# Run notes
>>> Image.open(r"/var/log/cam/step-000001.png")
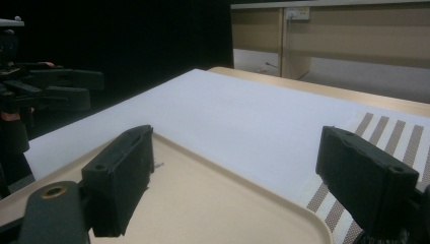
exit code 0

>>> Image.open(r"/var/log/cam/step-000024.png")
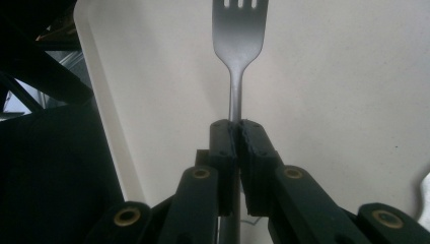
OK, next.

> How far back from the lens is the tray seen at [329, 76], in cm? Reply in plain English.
In camera coordinates, the tray seen at [329, 76] has a depth of 14.5 centimetres.
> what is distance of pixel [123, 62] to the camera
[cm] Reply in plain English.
The distance between the lens and pixel [123, 62] is 21.1 centimetres.
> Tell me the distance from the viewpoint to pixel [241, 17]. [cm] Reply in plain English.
From where the picture was taken, pixel [241, 17] is about 8.7 centimetres away.
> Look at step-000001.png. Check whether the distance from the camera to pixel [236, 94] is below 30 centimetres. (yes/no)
No
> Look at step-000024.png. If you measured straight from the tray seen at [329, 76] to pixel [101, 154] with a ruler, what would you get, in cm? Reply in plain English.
Going straight from the tray seen at [329, 76] to pixel [101, 154] covers 22.0 centimetres.
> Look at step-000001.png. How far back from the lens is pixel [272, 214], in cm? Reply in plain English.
The depth at pixel [272, 214] is 25.0 centimetres.
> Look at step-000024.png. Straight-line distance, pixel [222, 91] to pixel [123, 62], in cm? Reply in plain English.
A string stretched from pixel [222, 91] to pixel [123, 62] would measure 10.8 centimetres.
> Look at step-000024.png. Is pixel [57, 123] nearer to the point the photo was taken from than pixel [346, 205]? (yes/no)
No
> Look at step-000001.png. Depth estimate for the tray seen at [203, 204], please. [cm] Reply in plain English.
Along the camera's viewing axis, the tray seen at [203, 204] is 27.4 centimetres out.
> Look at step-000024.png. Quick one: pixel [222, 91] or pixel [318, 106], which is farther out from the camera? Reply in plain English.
Between pixel [318, 106] and pixel [222, 91], the more distant from the lens is pixel [222, 91].
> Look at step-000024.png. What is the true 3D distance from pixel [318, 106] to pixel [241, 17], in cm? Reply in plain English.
The 3D distance between pixel [318, 106] and pixel [241, 17] comes to 8.6 centimetres.
